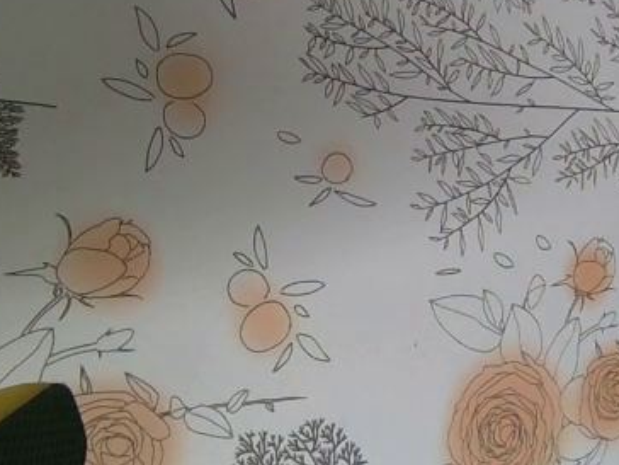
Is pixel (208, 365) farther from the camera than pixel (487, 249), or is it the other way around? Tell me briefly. The more distant is pixel (487, 249).
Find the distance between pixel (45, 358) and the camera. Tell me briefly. It's 14.5 cm away.
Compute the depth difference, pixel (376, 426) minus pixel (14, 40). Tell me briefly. It's 2.9 cm deeper.
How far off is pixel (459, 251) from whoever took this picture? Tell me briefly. It's about 18.1 cm away.
